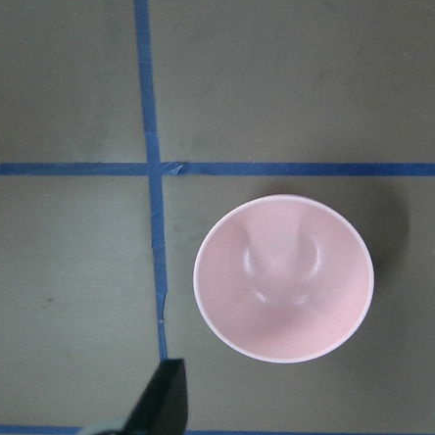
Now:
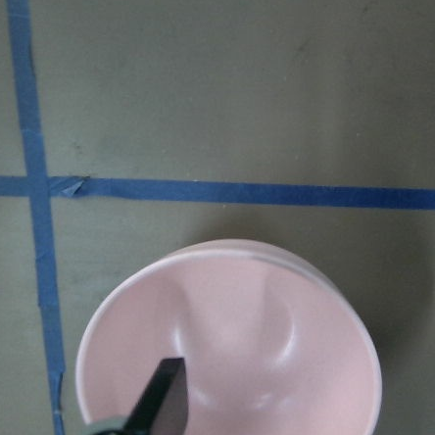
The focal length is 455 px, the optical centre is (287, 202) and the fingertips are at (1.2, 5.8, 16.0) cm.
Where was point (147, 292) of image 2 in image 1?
[229, 231]
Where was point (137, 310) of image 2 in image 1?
[223, 242]
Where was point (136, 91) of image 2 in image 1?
[217, 107]
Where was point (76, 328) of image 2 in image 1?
[176, 262]
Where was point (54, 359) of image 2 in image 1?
[160, 284]
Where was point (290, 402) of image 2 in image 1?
[317, 299]
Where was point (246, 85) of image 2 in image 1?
[286, 101]
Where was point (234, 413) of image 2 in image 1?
[283, 308]
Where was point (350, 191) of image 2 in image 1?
[352, 166]
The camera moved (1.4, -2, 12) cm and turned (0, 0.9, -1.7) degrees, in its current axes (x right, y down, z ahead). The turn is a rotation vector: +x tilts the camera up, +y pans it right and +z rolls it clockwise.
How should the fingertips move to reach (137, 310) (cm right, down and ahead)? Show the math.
Same point in image 1: (223, 242)
Lens distortion: small
Corrected for the turn = (223, 242) rotated by (0, -0.9, 1.7) degrees = (215, 240)
Shift in x = 215 - 137 = 78 px
Pixels from centre = 215 - 287 = -72 px
Depth = (focal length × move right - pixels from centre × move ahead) / shift = (455 × 1.4 - (-72) × 12) / 78 = (637 - (-864)) / 78 = 1501 / 78 = 19.2 cm
Right of the camera = (x - centre x) × depth / focal length = (137 - 287) × 19.2 / 455 = -6.3 cm
Down from the camera = (y - centre y) × depth / focal length = (310 - 202) × 19.2 / 455 = 4.6 cm
From the fingertips = (right, down, depth) - fingertips = (-6.3, 4.6, 19.2) - (1.2, 5.8, 16.0) = (-7.5, -1.2, 3.2) cm
Would the fingertips close on that exact spot? no
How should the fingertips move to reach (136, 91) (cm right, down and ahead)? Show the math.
Same point in image 1: (217, 107)
Lens distortion: small
Corrected for the turn = (217, 107) rotated by (0, -0.9, 1.7) degrees = (213, 105)
Shift in x = 213 - 136 = 77 px
Pixels from centre = 213 - 287 = -74 px
Depth = (focal length × move right - pixels from centre × move ahead) / shift = (455 × 1.4 - (-74) × 12) / 77 = (637 - (-888)) / 77 = 1525 / 77 = 19.8 cm
Right of the camera = (x - centre x) × depth / focal length = (136 - 287) × 19.8 / 455 = -6.6 cm
Down from the camera = (y - centre y) × depth / focal length = (91 - 202) × 19.8 / 455 = -4.8 cm
From the fingertips = (right, down, depth) - fingertips = (-6.6, -4.8, 19.8) - (1.2, 5.8, 16.0) = (-7.8, -10.6, 3.8) cm
Would the fingertips close on that exact spot? no
